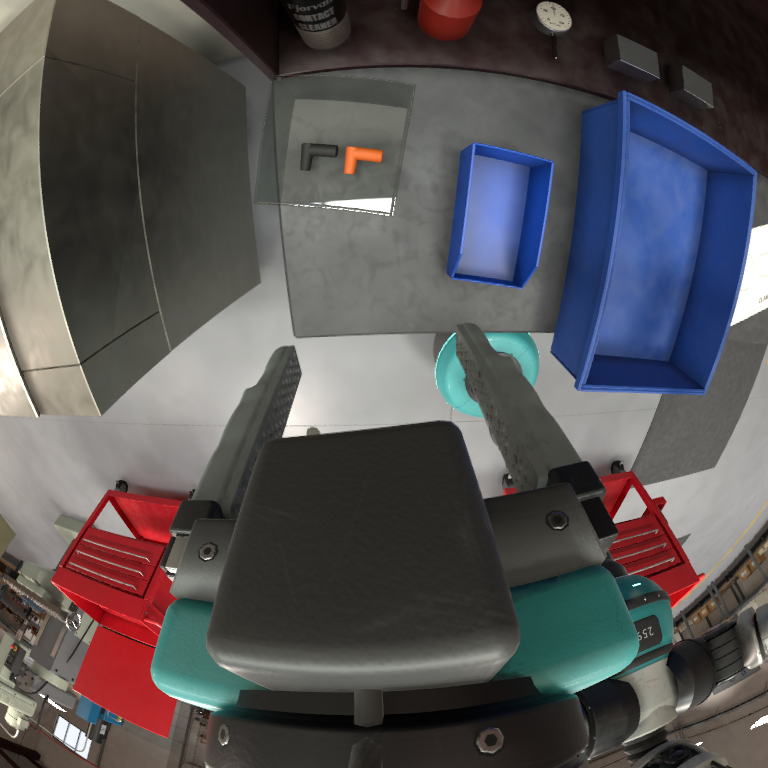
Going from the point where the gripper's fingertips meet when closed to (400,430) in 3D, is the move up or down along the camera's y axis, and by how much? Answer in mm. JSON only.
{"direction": "down", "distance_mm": 24}

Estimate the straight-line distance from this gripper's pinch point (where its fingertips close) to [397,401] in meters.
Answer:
1.419

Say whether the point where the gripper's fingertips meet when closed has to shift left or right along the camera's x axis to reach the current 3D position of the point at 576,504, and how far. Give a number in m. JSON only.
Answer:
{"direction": "right", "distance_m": 0.041}

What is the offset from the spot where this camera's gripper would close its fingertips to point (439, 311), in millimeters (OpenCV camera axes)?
(86, -91, 335)

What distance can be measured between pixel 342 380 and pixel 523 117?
50.59 inches

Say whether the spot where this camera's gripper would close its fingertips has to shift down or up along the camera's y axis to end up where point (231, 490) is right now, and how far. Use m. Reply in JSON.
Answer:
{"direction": "down", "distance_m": 0.046}

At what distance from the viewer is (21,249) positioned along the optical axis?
0.980ft

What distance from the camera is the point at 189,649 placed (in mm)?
38

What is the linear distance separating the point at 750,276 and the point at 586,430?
1.378m

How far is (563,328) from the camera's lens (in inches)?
18.99

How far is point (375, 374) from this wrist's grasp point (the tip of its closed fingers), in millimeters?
1347

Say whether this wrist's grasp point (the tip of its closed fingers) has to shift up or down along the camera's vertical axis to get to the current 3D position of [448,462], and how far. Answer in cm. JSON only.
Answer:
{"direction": "down", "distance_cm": 2.7}

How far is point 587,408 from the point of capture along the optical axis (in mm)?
1603

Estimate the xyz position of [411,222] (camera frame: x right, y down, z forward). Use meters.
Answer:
(0.038, -0.222, 0.439)

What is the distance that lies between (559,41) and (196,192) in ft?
2.838

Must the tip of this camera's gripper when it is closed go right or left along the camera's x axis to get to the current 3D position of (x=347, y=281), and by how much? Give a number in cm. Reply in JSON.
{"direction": "left", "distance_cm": 4.9}

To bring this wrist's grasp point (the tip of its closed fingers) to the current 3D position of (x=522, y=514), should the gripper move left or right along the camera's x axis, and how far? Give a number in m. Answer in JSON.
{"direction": "right", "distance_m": 0.029}

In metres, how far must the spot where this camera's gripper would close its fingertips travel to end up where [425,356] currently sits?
1.319

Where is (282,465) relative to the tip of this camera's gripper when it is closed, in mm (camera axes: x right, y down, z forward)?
(-10, 28, -122)

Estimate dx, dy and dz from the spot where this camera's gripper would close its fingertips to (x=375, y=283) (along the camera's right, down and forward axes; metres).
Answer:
(-0.009, -0.127, 0.315)
